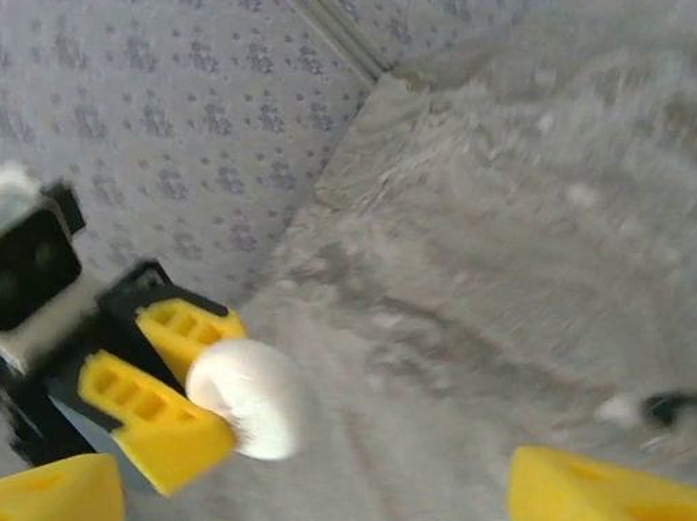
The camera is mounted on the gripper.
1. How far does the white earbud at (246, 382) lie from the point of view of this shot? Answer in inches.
6.9 inches
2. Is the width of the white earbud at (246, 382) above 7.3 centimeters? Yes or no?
No
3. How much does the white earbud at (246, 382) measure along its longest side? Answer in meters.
0.045 meters
